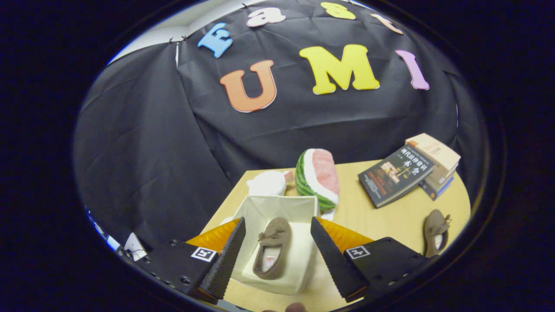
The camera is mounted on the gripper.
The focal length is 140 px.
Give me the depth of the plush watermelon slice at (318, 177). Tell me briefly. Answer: Roughly 41.3 cm from the viewpoint.
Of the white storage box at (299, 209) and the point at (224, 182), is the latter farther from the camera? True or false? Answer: true
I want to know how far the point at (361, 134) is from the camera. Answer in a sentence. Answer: I'd say 63.4 cm.
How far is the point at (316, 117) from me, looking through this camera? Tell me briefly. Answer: Somewhere near 66.2 cm.
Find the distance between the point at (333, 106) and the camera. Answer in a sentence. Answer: Its depth is about 61.3 cm.
